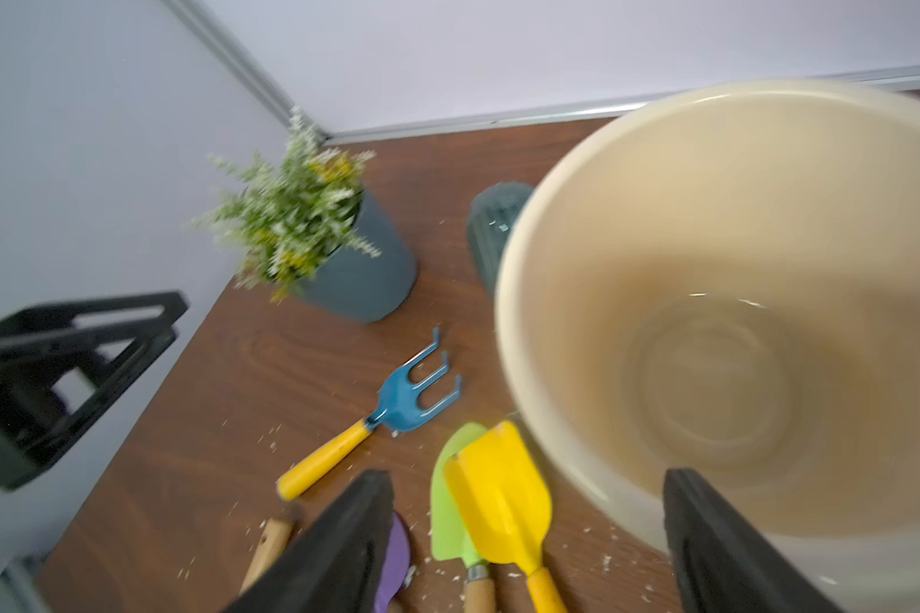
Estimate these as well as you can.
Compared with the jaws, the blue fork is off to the left.
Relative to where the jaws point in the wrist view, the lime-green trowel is twenty-five centimetres down.
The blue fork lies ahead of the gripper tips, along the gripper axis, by twenty-three centimetres.
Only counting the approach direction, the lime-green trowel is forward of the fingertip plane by thirteen centimetres.
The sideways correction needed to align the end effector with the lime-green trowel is five centimetres to the left.
